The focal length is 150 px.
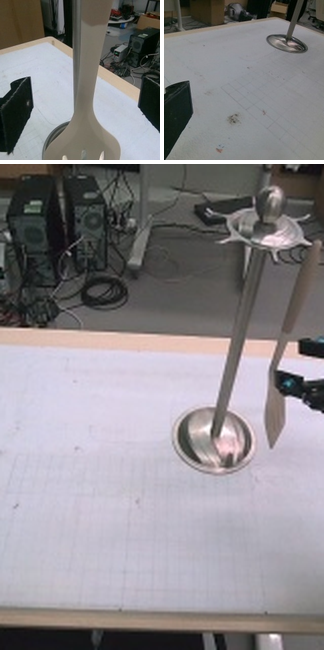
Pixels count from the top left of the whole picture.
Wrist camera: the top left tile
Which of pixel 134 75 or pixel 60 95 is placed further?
pixel 134 75

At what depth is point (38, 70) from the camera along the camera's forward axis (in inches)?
20.47

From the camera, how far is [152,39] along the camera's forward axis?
1606 millimetres

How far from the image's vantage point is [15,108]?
2.93 inches

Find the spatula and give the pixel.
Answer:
[91,83]

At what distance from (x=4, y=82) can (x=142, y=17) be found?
2.489 m

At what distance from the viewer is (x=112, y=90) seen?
1.417 feet

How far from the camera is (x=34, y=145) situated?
29.8cm

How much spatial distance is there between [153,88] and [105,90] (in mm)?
341

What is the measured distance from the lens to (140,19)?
7.909ft

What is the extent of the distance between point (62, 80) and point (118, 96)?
18.1cm

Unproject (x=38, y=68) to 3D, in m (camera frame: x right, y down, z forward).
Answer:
(-0.157, -0.044, 0.536)

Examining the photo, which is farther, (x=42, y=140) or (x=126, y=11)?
(x=126, y=11)

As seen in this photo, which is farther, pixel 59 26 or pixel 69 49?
pixel 59 26

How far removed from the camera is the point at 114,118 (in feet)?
1.156

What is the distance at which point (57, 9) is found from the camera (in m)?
1.484

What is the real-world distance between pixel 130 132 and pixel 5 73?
1.459ft

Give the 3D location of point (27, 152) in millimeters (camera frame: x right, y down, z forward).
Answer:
(-108, 148, 285)
